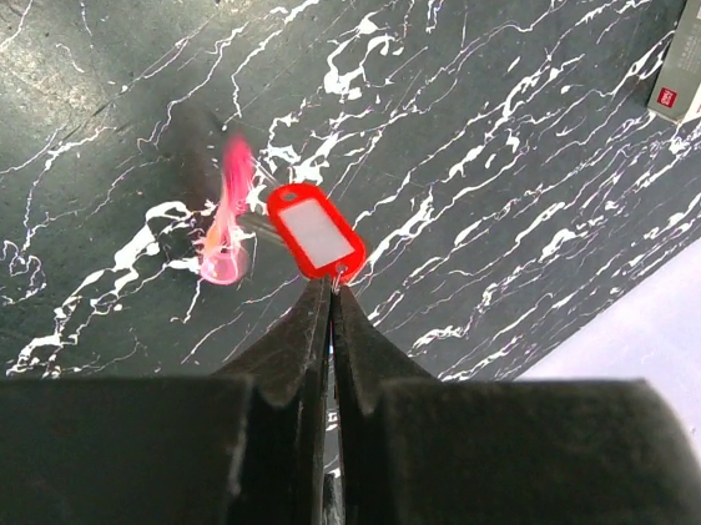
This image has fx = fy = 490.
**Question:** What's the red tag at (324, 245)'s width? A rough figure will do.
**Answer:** 22 millimeters

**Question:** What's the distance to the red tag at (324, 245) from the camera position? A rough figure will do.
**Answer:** 163 millimeters

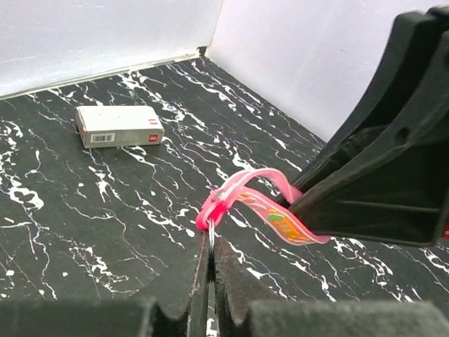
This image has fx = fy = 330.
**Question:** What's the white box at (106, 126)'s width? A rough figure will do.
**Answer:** 60 millimeters

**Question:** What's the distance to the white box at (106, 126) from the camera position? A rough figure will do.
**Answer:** 452 millimeters

